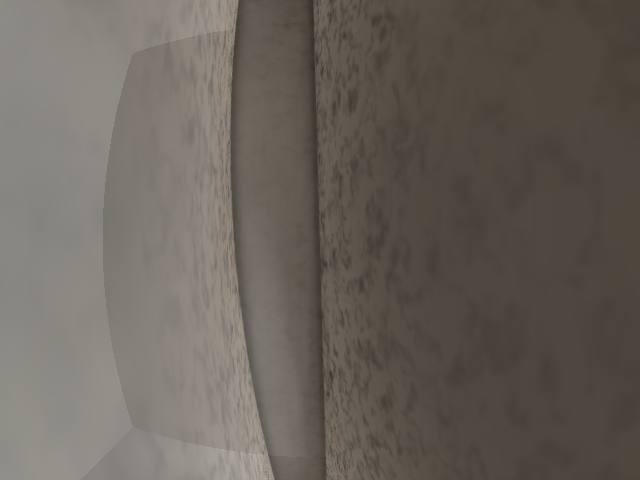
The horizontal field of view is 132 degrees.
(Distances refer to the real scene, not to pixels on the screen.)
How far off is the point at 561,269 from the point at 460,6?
0.208m

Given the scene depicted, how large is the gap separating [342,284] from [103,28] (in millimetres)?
524

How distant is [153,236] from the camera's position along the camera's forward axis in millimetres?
148

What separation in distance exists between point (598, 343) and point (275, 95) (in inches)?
29.29

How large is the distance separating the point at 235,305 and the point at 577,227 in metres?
0.595

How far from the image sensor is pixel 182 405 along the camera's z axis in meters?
0.151

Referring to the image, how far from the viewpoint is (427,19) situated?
0.190m

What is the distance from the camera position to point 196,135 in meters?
0.265

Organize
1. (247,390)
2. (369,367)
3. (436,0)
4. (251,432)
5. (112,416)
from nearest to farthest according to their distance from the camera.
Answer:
(112,416), (436,0), (369,367), (251,432), (247,390)

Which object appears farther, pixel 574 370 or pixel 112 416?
pixel 574 370

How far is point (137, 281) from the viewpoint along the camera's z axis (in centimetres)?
12.0

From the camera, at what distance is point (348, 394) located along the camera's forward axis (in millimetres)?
532

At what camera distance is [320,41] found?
570 mm

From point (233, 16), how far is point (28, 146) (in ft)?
2.328

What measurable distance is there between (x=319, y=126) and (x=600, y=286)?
2.134ft

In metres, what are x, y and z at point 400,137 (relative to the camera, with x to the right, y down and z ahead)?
(0.088, -0.112, 0.281)

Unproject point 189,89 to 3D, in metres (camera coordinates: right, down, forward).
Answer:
(-0.126, -0.145, 0.219)

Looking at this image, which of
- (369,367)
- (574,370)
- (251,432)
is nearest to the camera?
(574,370)

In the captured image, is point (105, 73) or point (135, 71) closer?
point (105, 73)

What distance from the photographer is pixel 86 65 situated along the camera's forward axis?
61 mm

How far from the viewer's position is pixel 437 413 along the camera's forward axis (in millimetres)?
224

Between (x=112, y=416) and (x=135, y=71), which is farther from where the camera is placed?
(x=135, y=71)

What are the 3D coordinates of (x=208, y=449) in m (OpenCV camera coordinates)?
(-0.096, 0.181, 0.177)
